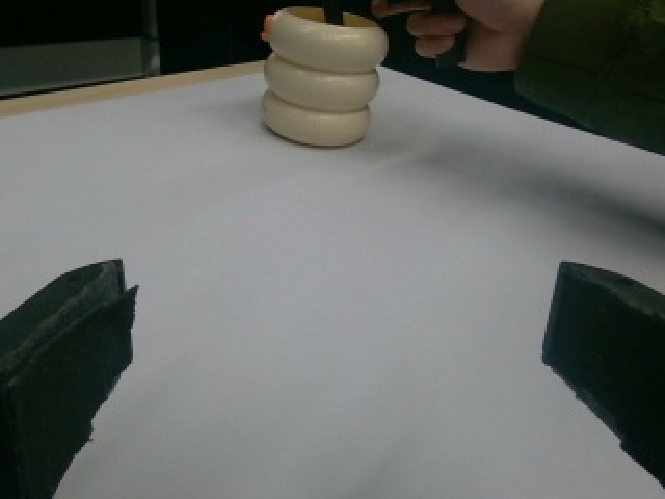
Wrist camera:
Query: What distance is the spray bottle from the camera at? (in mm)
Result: No spray bottle visible.
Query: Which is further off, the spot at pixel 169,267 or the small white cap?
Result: Can't see any small white cap.
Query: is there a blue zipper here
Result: No.
